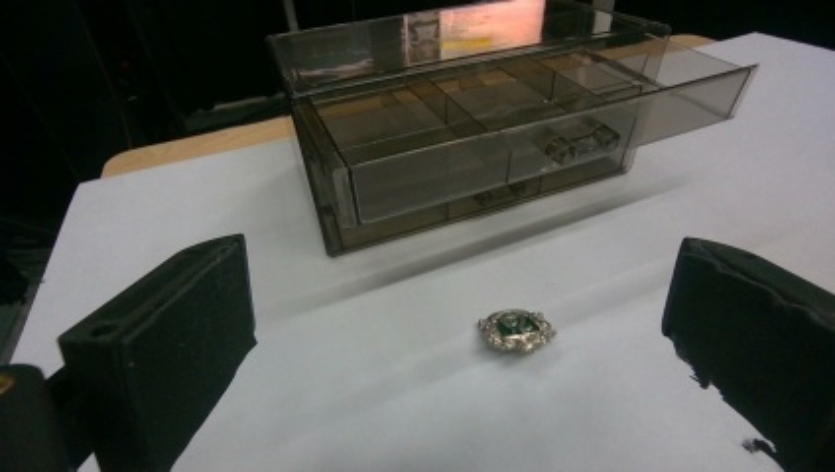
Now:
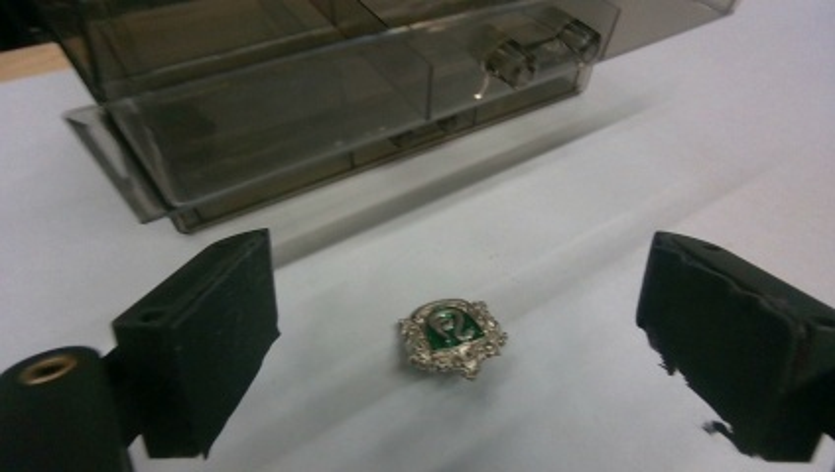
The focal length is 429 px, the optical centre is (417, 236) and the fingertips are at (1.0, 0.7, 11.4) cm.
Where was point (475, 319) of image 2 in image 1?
[533, 321]
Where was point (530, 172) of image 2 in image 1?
[581, 229]
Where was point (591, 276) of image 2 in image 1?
[625, 303]
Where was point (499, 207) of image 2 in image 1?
[555, 252]
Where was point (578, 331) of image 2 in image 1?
[612, 338]
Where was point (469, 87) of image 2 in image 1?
[534, 164]
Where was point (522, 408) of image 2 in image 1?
[566, 383]
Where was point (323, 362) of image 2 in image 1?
[425, 343]
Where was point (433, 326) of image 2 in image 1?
[503, 323]
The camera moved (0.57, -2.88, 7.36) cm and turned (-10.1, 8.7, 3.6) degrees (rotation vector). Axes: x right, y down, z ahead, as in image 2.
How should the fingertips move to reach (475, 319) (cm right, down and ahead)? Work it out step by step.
In image 1: (533, 321)
Lens distortion: small
Without the rotation = (533, 321) rotated by (10.1, -8.7, -3.6) degrees = (466, 238)
Shift in y = 238 - 319 = -81 px
Pixels from centre = 238 - 236 = 2 px
Depth = (focal length · move down - pixels from centre · move ahead) / shift = (429 · (-2.88) - 2 · 7.36) / (-81) = (-1235.52 - 14.72) / (-81) = -1250.24 / (-81) = 15.4 cm
Right of the camera = (x - centre x) · depth / focal length = (475 - 417) · 15.4 / 429 = 2.1 cm
Down from the camera = (y - centre y) · depth / focal length = (319 - 236) · 15.4 / 429 = 3.0 cm
From the fingertips = (right, down, depth) - fingertips = (2.1, 3.0, 15.4) - (1.0, 0.7, 11.4) = (1.1, 2.3, 4.0) cm
Would closing now pinch that exact spot? no
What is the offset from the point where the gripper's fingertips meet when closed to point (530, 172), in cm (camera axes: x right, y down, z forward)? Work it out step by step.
In image 1: (581, 229)
Lens distortion: small
Without the rotation = (581, 229) rotated by (10.1, -8.7, -3.6) degrees = (509, 146)
Shift in y = 146 - 172 = -26 px
Pixels from centre = 146 - 236 = -90 px
Depth = (focal length · move down - pixels from centre · move ahead) / shift = (429 · (-2.88) - (-90) · 7.36) / (-26) = (-1235.52 - (-662.4)) / (-26) = -573.12 / (-26) = 22.0 cm
Right of the camera = (x - centre x) · depth / focal length = (530 - 417) · 22.0 / 429 = 5.8 cm
Down from the camera = (y - centre y) · depth / focal length = (172 - 236) · 22.0 / 429 = -3.3 cm
From the fingertips = (right, down, depth) - fingertips = (5.8, -3.3, 22.0) - (1.0, 0.7, 11.4) = (4.8, -4.0, 10.6) cm
Would closing now pinch that exact spot? no
